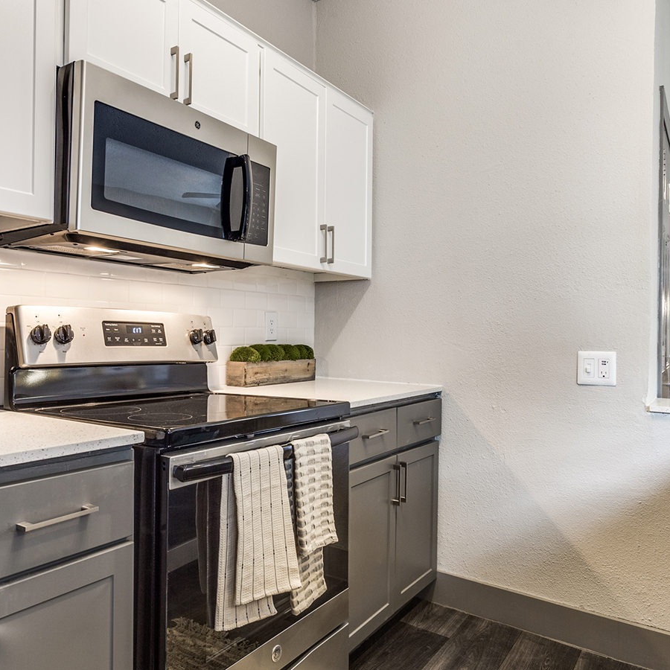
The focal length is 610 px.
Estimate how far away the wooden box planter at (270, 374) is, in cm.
247.3
